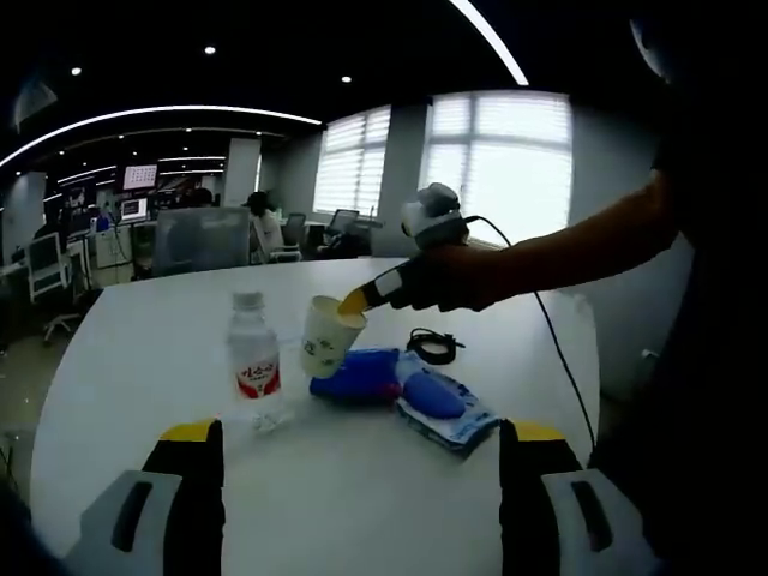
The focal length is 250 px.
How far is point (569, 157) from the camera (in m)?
1.44
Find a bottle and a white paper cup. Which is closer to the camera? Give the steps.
Bottle: at (252, 341), depth ≈ 22.4 cm
White paper cup: at (331, 333), depth ≈ 26.8 cm
Compare the depths: 22.4 < 26.8
Closer: bottle
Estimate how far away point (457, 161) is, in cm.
230.5
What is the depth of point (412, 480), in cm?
22.5
